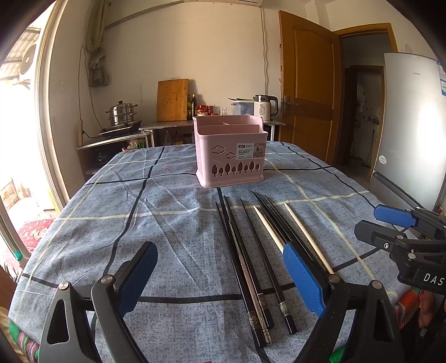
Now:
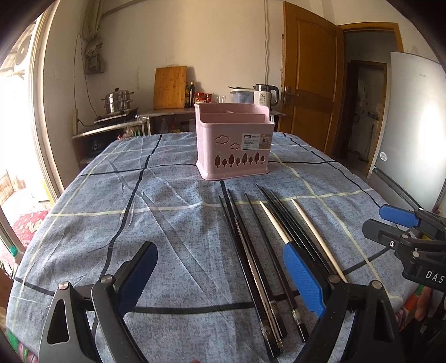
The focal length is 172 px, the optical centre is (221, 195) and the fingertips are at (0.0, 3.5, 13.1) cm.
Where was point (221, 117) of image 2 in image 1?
[217, 128]
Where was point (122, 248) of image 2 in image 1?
[126, 246]
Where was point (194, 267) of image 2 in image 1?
[190, 263]
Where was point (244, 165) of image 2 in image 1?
[240, 173]
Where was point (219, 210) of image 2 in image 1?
[215, 213]
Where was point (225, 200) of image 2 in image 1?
[221, 205]
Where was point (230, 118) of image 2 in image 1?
[226, 130]
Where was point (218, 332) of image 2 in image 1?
[208, 320]
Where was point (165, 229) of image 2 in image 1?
[165, 230]
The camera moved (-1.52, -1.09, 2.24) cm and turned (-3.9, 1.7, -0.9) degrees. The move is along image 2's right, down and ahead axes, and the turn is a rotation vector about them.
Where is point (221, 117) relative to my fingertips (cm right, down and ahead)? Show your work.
In image 1: (217, 128)
Lens distortion: small
Without the rotation = (217, 128) rotated by (3.9, -1.7, 0.9) degrees = (213, 114)
Shift in x = 213 - 221 = -8 px, too small to triangulate
Depth by eye ≈ 31.0 cm
Right of the camera ≈ 0.0 cm
Down from the camera ≈ -15.3 cm
From the fingertips = (right, down, depth) - fingertips = (0.0, -15.3, 31.0) - (0.0, 3.5, 13.1) = (0.0, -18.8, 17.9) cm
Would the fingertips close on that exact spot? no
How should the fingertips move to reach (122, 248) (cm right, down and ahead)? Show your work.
In image 1: (126, 246)
Lens distortion: noticeable, but triangulation still works here
Without the rotation = (126, 246) rotated by (3.9, -1.7, 0.9) degrees = (120, 233)
Shift in y = 233 - 248 = -15 px
Pixels from centre = 233 - 195 = 38 px
Depth = (focal length · move down - pixels from centre · move ahead) / shift = (172 · (-1.09) - 38 · 2.24) / (-15) = (-187.48 - 85.12) / (-15) = -272.6 / (-15) = 18.2 cm
Right of the camera ≈ -12.4 cm
Down from the camera ≈ 6.6 cm
From the fingertips = (right, down, depth) - fingertips = (-12.4, 6.6, 18.2) - (0.0, 3.5, 13.1) = (-12.4, 3.1, 5.1) cm
Would the fingertips close on that exact spot? no
